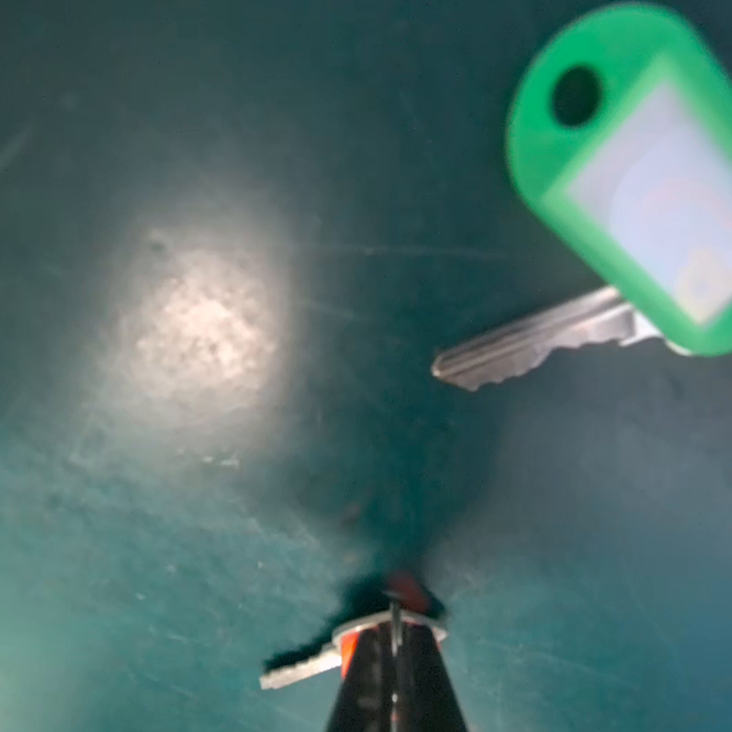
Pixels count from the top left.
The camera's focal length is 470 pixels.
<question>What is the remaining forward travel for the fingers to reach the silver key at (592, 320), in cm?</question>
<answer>0.6 centimeters.</answer>
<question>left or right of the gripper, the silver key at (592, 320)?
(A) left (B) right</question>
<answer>B</answer>
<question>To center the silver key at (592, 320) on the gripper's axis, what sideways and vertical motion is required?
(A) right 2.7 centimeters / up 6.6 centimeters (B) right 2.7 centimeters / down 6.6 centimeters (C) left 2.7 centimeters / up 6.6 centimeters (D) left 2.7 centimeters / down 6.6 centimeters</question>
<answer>A</answer>
